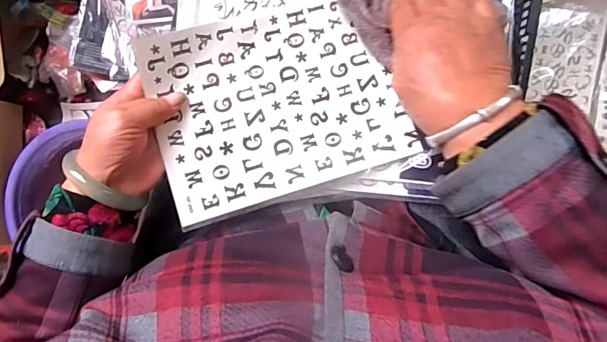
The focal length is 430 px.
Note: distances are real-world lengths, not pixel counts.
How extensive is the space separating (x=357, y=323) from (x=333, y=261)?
0.04 metres

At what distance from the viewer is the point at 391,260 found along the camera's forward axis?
0.29 meters

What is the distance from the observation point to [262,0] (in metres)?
0.38

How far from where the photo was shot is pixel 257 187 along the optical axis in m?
0.37

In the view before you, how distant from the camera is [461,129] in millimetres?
311

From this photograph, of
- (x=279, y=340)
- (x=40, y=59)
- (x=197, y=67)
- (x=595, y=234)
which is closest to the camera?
(x=279, y=340)

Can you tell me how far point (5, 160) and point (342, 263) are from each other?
2.369 feet

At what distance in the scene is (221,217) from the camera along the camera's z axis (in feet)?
1.19

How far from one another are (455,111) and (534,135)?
0.152 feet

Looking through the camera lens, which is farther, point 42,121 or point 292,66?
point 42,121

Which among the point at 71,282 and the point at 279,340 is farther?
the point at 71,282

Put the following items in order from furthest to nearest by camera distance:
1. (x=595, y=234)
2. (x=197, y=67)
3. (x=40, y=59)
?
(x=40, y=59), (x=197, y=67), (x=595, y=234)

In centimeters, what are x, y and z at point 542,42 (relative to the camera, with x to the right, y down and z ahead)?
(39.8, -22.3, 80.0)

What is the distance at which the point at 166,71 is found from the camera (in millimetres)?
344

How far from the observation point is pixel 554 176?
0.29 metres

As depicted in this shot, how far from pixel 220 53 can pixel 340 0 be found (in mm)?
117

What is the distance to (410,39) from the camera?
0.33 metres

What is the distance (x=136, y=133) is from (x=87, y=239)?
0.296 feet

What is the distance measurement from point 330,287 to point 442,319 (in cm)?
5.7

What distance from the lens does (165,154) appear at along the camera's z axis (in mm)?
347

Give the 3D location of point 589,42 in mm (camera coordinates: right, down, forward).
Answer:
(473, -221, 808)

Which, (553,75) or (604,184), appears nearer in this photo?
(604,184)

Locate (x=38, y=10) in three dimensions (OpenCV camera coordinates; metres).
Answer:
(-0.521, -0.314, 0.755)
